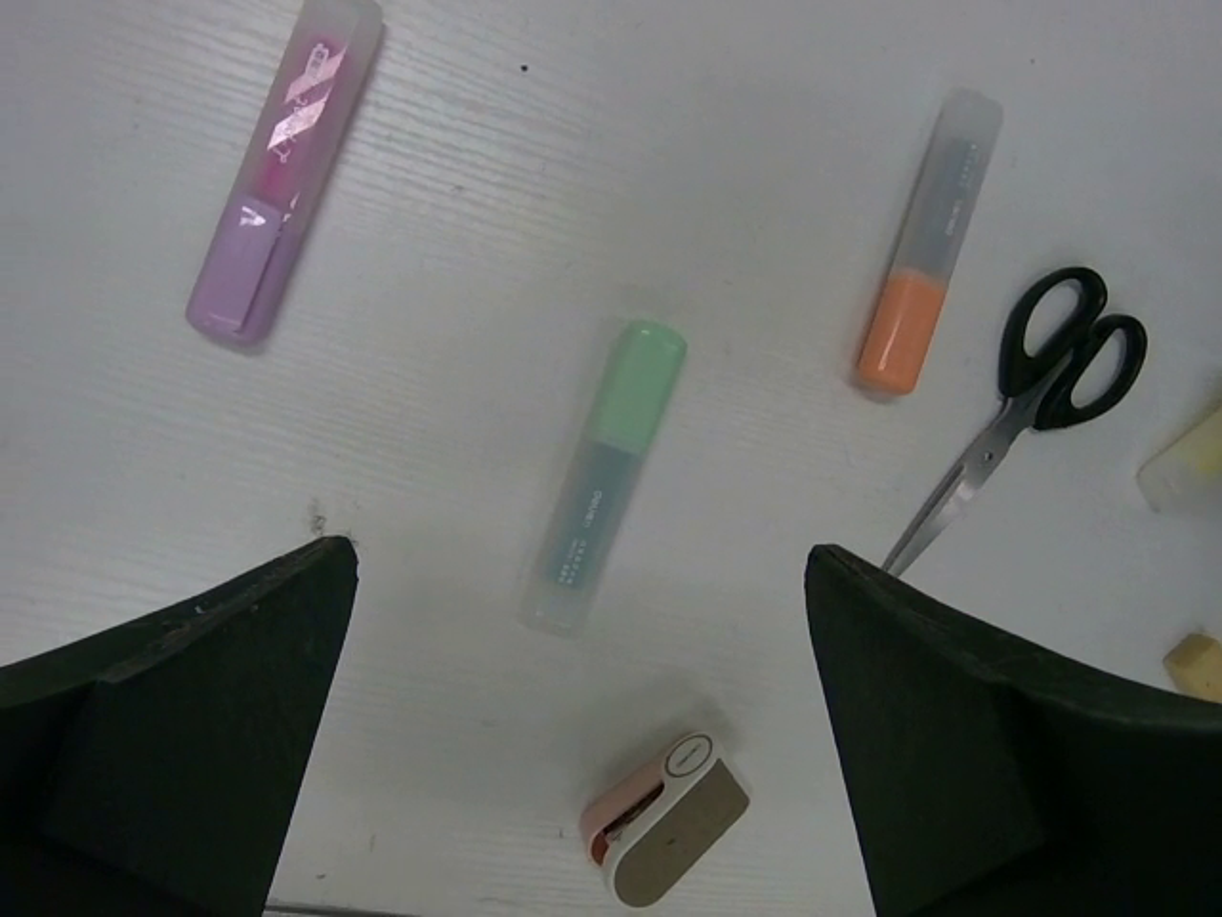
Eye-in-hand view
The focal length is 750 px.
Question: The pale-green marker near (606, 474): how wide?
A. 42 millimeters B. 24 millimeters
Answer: B.

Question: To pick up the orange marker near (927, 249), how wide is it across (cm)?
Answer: 2.4 centimeters

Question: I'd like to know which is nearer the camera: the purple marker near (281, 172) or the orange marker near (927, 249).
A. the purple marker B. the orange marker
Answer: A.

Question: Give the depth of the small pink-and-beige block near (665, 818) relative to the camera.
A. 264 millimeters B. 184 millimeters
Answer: A.

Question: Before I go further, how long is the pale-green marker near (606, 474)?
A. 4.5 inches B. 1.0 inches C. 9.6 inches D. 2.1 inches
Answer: A.

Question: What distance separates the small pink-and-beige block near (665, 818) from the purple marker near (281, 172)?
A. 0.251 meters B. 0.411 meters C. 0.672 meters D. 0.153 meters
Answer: A.

